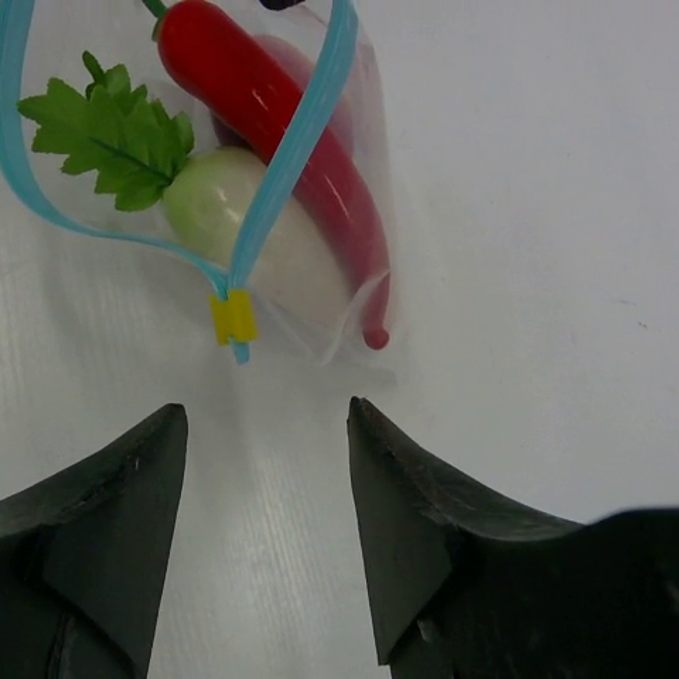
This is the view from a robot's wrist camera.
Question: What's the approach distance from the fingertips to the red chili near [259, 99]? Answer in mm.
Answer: 120mm

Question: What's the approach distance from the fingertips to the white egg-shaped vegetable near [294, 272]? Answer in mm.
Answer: 89mm

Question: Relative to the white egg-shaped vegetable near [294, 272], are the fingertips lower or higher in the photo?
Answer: lower

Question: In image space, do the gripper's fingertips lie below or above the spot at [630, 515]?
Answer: above

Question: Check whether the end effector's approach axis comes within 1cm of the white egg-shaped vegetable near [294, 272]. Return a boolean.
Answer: false

